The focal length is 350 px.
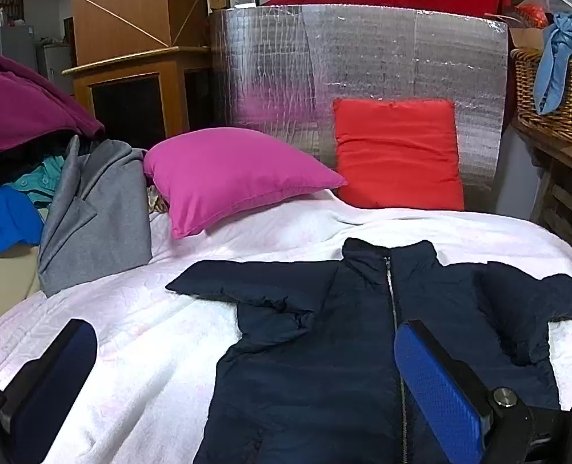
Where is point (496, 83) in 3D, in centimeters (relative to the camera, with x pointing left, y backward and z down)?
(-70.5, -92.6, -47.2)

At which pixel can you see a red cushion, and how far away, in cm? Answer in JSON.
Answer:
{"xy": [398, 152], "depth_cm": 98.6}

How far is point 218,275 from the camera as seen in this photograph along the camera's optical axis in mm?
558

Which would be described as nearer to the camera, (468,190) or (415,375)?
(415,375)

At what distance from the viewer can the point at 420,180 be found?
3.130 feet

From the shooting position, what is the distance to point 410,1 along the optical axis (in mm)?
891

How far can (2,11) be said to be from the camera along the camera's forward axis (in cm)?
237.9

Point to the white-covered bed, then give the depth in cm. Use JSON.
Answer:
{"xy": [130, 344], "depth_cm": 47.7}

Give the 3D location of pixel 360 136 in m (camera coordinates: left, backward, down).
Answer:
(-0.233, -1.031, -0.290)

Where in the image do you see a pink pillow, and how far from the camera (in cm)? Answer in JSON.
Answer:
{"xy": [238, 178], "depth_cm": 68.6}

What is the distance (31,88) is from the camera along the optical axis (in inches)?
23.33

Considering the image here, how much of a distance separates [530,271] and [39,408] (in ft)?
2.639

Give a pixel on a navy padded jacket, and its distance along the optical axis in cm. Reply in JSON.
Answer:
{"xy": [335, 378], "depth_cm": 41.6}

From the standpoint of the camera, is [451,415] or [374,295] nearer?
[451,415]

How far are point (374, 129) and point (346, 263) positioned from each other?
0.569m

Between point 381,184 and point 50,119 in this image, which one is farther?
point 381,184

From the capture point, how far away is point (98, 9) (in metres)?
0.831

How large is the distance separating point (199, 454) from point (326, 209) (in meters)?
0.612

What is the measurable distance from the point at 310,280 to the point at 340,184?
1.121ft

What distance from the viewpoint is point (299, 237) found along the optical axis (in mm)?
770

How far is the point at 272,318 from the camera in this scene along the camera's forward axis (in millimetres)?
469
